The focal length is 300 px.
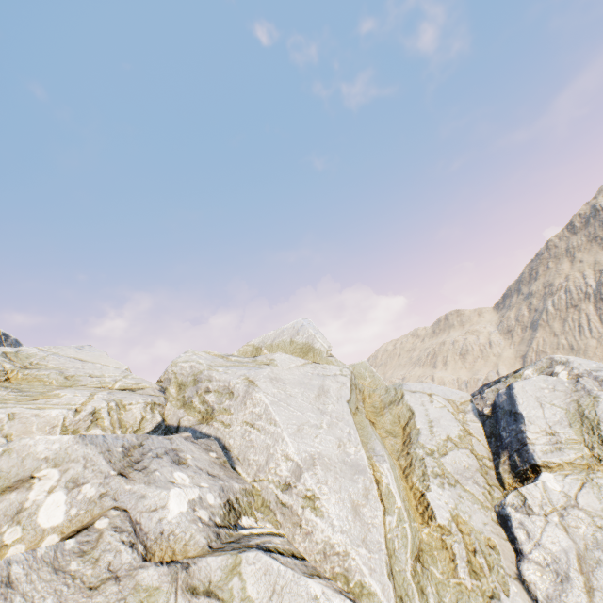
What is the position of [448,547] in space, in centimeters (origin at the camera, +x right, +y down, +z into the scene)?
(339, 569, 697)

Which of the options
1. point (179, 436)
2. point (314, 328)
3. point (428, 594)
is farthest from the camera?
point (314, 328)

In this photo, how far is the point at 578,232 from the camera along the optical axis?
7875cm

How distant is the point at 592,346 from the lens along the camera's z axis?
52.1m

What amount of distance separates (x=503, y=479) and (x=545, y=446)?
1655 mm

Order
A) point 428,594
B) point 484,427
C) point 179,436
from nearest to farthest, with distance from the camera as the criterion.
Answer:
point 428,594, point 179,436, point 484,427

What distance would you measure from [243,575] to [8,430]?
23.0 feet

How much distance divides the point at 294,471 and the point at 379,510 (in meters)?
2.08

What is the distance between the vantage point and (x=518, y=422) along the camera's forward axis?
369 inches

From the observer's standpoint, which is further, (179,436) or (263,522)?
(179,436)

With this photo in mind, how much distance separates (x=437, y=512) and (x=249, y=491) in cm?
473

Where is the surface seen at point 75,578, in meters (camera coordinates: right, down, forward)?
(-3.69, 4.52, 4.93)

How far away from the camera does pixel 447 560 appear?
6816 mm

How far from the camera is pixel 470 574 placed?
650 cm

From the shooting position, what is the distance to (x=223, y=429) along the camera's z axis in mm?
8812

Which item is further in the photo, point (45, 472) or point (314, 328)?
point (314, 328)

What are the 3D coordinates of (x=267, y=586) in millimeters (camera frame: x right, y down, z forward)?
(-600, 4970, 5258)

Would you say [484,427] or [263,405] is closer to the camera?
[263,405]

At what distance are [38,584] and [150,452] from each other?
264 centimetres

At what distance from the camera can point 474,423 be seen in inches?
446

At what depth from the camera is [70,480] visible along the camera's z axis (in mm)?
6152

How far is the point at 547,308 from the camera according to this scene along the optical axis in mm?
68250

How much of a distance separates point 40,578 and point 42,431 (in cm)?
437
